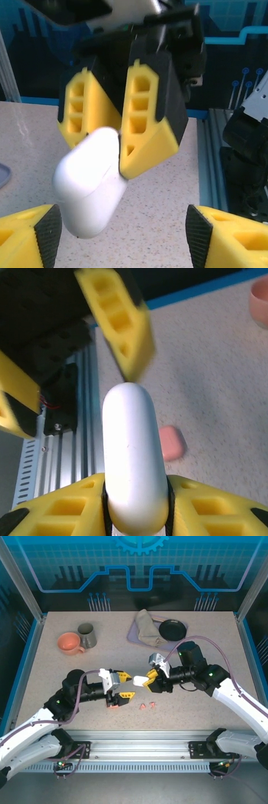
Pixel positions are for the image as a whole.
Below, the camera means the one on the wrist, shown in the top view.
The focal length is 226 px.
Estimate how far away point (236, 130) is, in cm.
38.6
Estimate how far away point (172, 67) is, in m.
0.125
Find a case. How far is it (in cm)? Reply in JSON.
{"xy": [90, 181], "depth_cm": 9.6}
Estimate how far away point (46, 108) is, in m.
0.771
